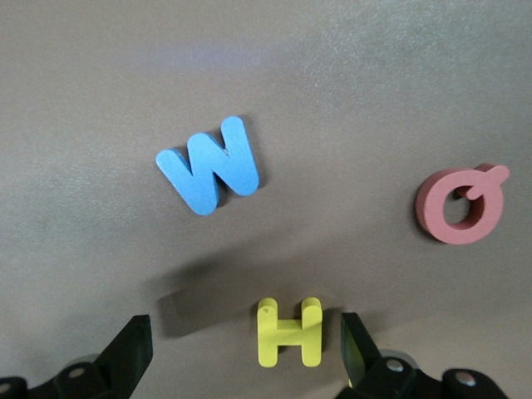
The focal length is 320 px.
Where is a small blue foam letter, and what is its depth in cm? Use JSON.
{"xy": [231, 162], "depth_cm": 13.0}
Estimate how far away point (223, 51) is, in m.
0.13
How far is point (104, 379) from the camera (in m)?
0.11
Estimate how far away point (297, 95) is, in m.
0.13
